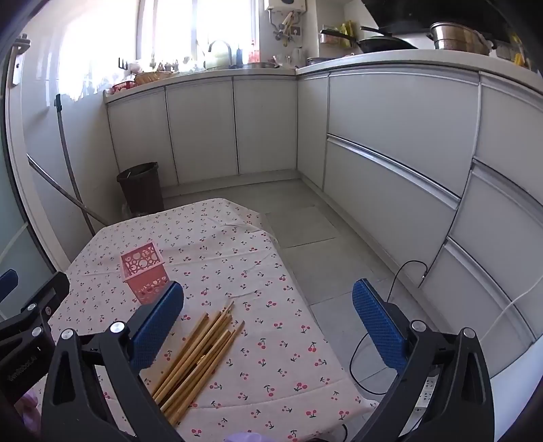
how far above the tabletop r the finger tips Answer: The tips are 20.4 cm up.
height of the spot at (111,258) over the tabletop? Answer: Its height is 0.0 cm.
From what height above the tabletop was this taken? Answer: It's 30.8 cm up.
